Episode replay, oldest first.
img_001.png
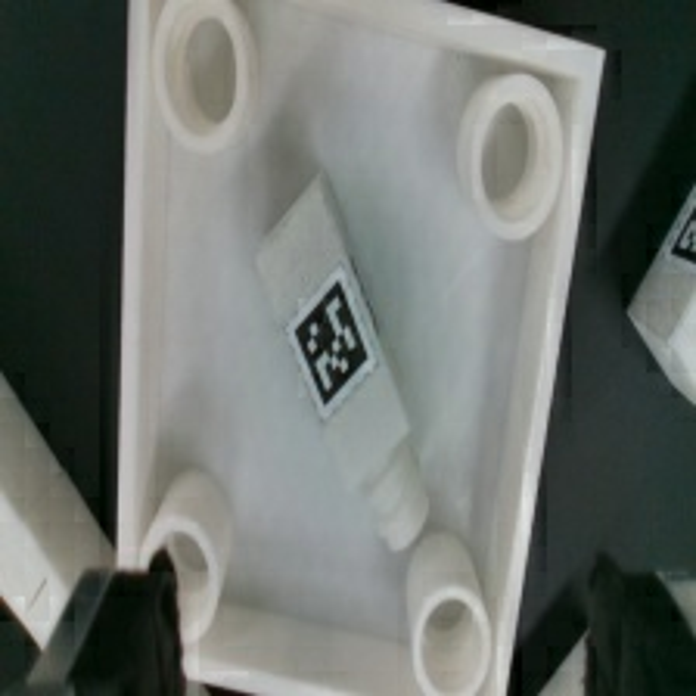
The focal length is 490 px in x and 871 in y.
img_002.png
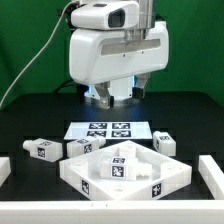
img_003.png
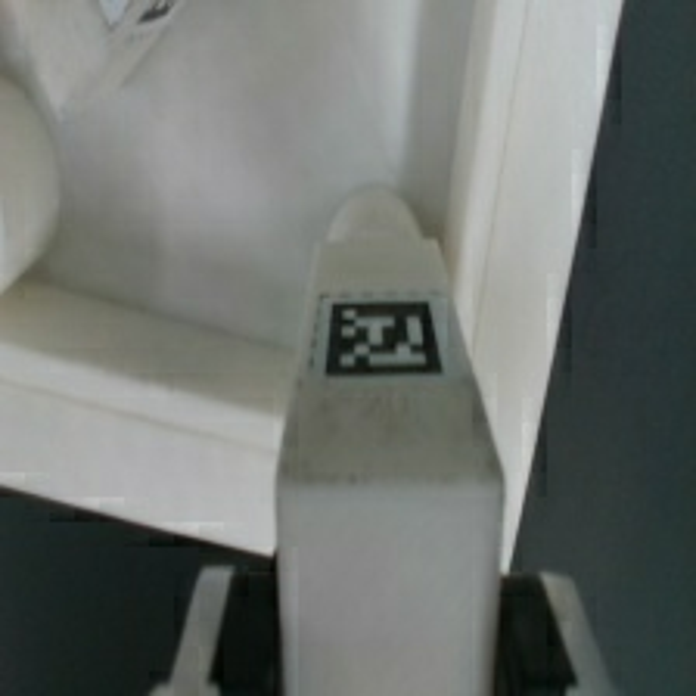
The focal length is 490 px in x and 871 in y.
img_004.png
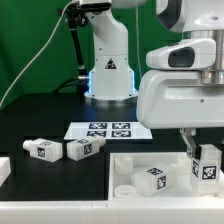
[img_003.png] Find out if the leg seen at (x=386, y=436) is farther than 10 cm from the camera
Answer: no
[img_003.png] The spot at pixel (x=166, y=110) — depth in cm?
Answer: I'd estimate 14.4 cm.
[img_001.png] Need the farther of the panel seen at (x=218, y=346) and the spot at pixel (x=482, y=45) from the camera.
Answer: It's the panel seen at (x=218, y=346).
